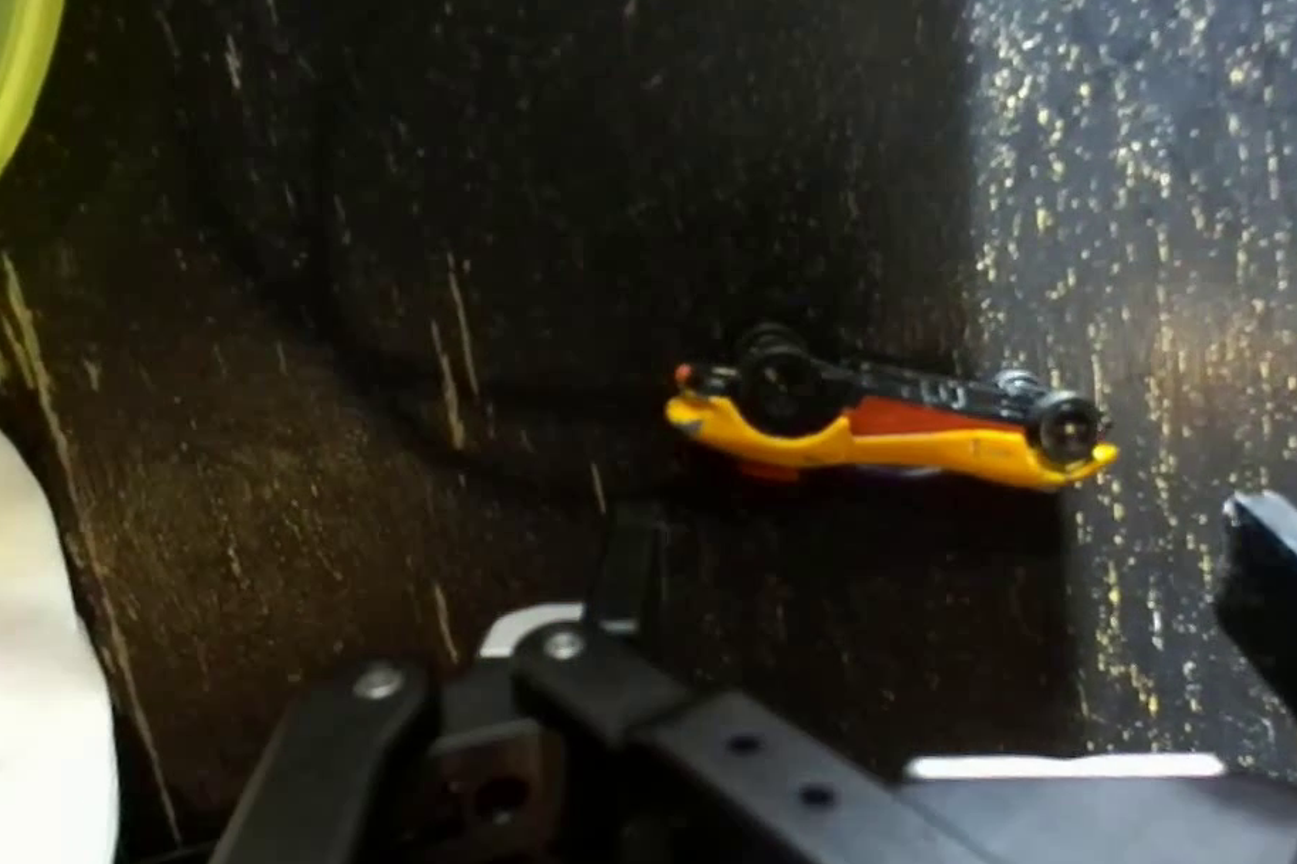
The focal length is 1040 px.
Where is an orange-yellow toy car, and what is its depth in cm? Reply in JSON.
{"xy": [795, 412], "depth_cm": 16.1}
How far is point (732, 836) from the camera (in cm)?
8.4
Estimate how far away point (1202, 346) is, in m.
0.19
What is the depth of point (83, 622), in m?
0.19
